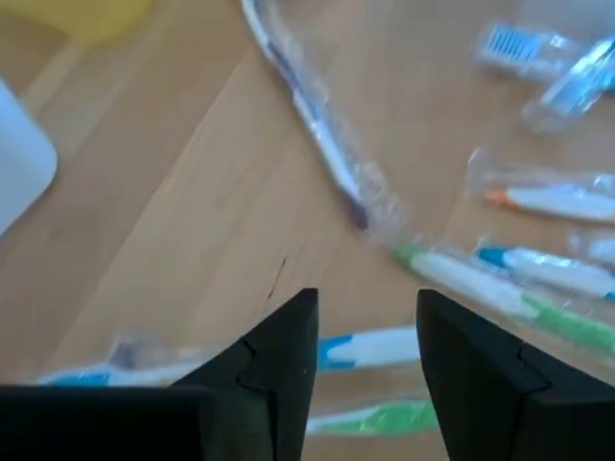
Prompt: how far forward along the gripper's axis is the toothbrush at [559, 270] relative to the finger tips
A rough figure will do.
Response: Around 0.08 meters forward.

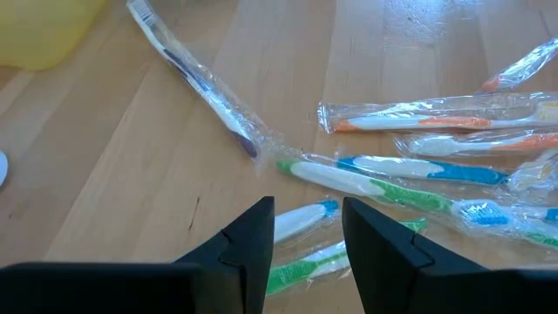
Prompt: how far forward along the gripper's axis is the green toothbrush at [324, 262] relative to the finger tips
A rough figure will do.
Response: Around 0.03 meters forward.

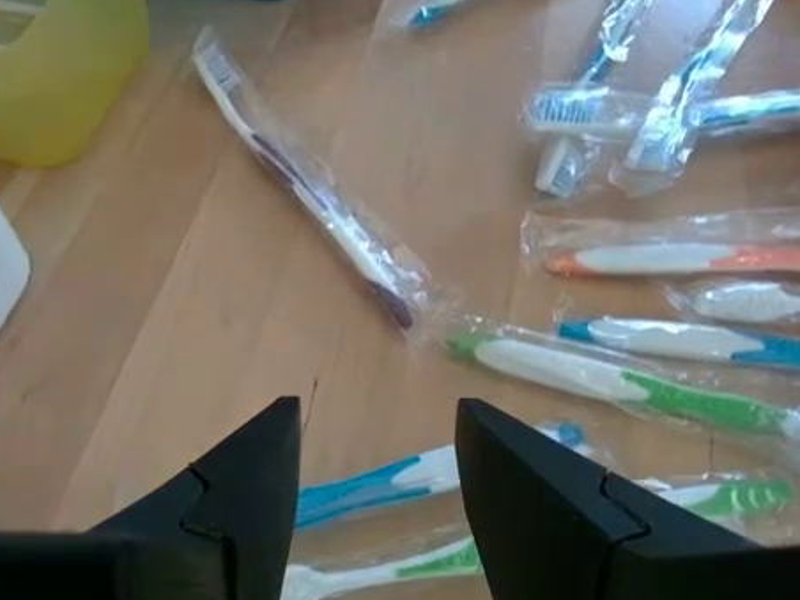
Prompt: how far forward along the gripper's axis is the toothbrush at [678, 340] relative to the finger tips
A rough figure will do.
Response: Around 0.10 meters forward.

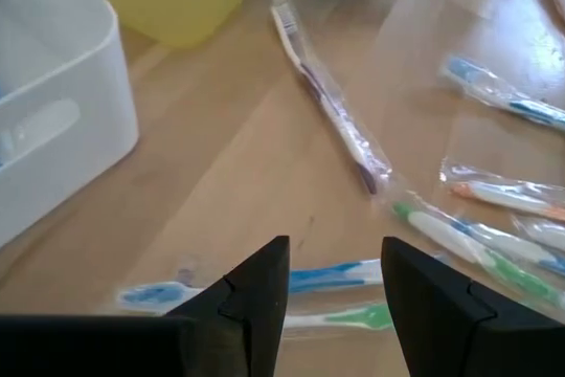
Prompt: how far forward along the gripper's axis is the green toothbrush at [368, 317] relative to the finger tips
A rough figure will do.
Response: Around 0.05 meters forward.

